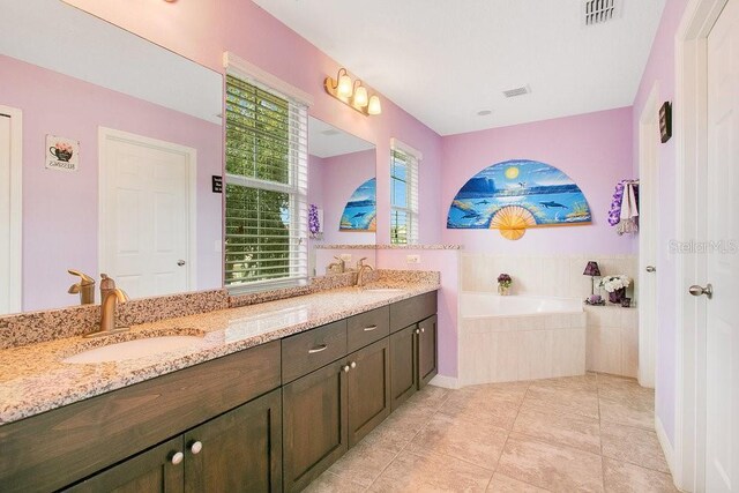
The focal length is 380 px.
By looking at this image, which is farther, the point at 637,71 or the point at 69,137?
the point at 637,71

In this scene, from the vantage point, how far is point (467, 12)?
2.18 metres

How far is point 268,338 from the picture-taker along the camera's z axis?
1377mm

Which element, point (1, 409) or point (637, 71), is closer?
point (1, 409)

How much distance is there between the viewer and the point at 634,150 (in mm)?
3480

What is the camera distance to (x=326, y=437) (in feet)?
5.65

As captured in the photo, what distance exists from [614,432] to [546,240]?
86.6 inches

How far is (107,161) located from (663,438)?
9.83ft

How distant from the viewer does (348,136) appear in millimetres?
2912

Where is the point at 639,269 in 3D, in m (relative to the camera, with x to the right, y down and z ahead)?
(2.23, 0.19, 3.14)

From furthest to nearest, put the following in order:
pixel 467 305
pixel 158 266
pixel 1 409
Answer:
pixel 467 305
pixel 158 266
pixel 1 409

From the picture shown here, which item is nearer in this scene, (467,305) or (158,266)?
(158,266)

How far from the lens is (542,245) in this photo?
13.4 feet

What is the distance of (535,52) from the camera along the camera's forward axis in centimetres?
262

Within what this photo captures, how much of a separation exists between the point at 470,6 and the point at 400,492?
2.54 meters

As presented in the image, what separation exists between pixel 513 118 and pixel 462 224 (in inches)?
50.3

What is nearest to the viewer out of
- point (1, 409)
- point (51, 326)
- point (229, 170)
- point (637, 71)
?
point (1, 409)

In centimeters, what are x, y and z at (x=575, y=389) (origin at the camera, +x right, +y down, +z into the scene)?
(160, 111, 294)

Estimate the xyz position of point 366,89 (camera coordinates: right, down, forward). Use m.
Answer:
(-0.02, -1.30, 3.14)

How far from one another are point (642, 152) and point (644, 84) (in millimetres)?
507

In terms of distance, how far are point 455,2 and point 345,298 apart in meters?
1.78

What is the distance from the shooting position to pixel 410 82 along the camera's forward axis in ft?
10.3

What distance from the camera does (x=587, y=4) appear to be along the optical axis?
6.93ft
